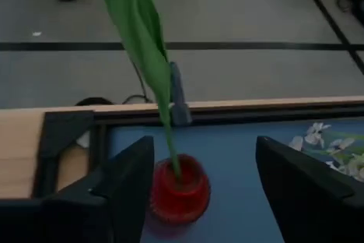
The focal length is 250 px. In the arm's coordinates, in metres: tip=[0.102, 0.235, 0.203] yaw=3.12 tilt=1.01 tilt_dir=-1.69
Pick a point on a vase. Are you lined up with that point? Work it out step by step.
Vase: pixel (179, 191)
Where the gripper would land, going straight down: (175, 217)
Gap right in the picture: about 0.001 m
Gap up in the picture: about 0.016 m
Picture right, in the arm's axes = (cos(yaw), sin(yaw)) = (cos(3.12), sin(3.12)) = (-1.000, 0.022)
Picture up, in the arm's axes = (-sin(yaw), cos(yaw)) = (-0.022, -1.000)
Move = gap right * picture right + gap up * picture up = 0.001 * (-1.000, 0.022) + 0.016 * (-0.022, -1.000) = (-0.001, -0.016) m
New position = tip + move = (0.102, 0.235) + (-0.001, -0.016) = (0.101, 0.219) m
Length of the move = sqrt((-0.001)^2 + (-0.016)^2) = 0.016 m
Lined up (within 0.02 m)? 0.016 < 0.02, so yes
